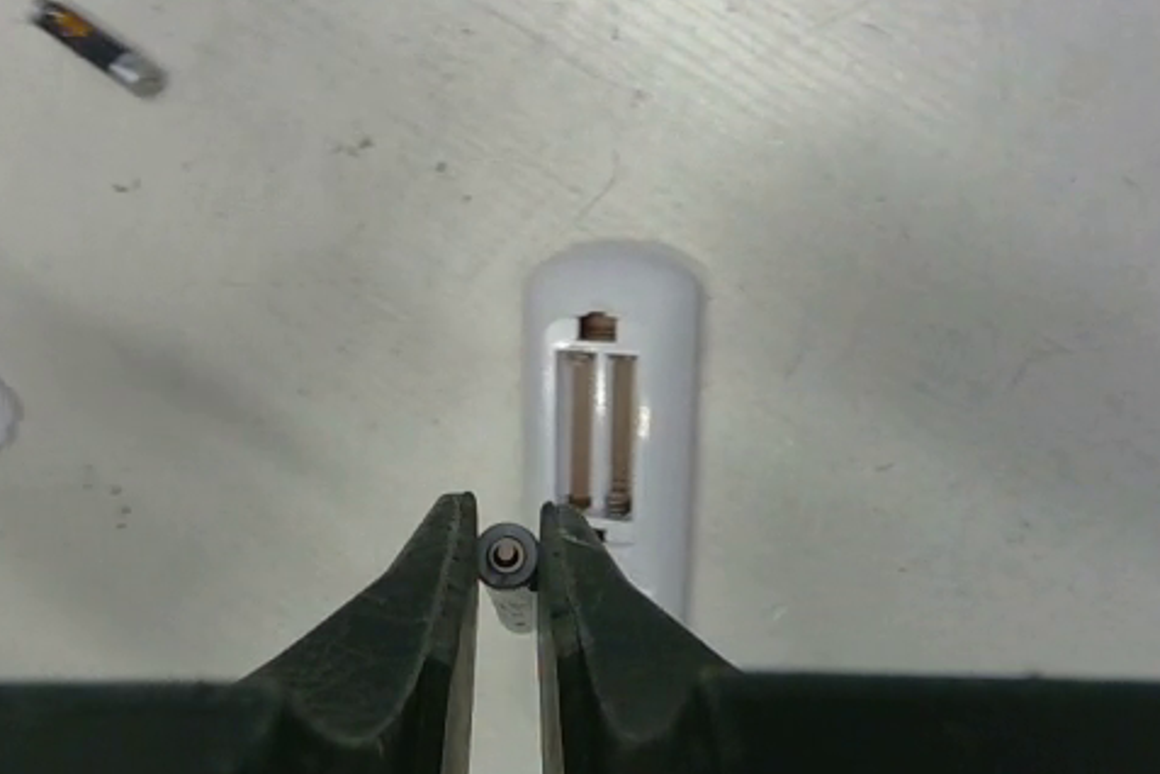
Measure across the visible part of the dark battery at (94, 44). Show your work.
Actual size: about 4.3 cm
Edges: (34, 3), (159, 88)
Apparent size = sqrt((159 - 34)^2 + (88 - 3)^2) = 151 px
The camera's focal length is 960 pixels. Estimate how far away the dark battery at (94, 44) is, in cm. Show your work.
Depth = focal length * actual size / apparent size = 960 * 4.3 / 151 = 27.3 cm
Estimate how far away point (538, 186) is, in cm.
25.8
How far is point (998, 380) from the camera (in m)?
0.237
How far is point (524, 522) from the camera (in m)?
0.277
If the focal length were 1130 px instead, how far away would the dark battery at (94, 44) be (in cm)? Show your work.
Depth = focal length * actual size / apparent size = 1130 * 4.3 / 151 = 32.2 cm
